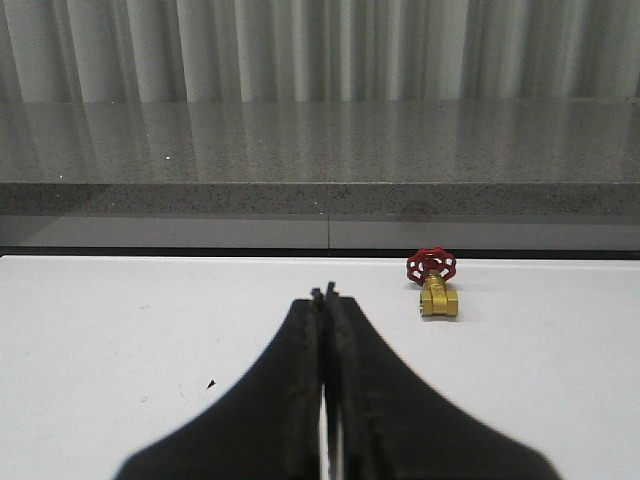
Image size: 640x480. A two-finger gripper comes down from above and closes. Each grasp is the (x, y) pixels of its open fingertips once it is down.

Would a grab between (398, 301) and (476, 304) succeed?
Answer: Yes

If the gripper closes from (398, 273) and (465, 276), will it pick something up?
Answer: Yes

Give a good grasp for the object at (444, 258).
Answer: [[394, 273], [469, 277]]

